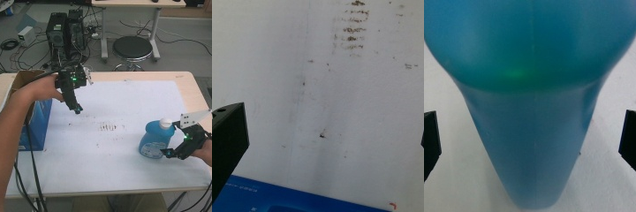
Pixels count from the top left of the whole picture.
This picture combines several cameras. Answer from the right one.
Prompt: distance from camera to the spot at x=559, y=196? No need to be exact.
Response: 16cm

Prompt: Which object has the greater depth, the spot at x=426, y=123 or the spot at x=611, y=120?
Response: the spot at x=611, y=120

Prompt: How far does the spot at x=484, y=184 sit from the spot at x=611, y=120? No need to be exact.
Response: 14cm

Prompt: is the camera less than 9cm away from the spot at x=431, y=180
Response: no

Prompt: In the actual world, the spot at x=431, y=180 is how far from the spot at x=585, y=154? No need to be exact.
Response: 15cm

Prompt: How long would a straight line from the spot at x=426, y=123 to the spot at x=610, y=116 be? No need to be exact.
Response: 18cm

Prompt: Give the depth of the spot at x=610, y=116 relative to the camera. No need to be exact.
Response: 21cm

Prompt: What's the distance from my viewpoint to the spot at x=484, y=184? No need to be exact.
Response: 17cm

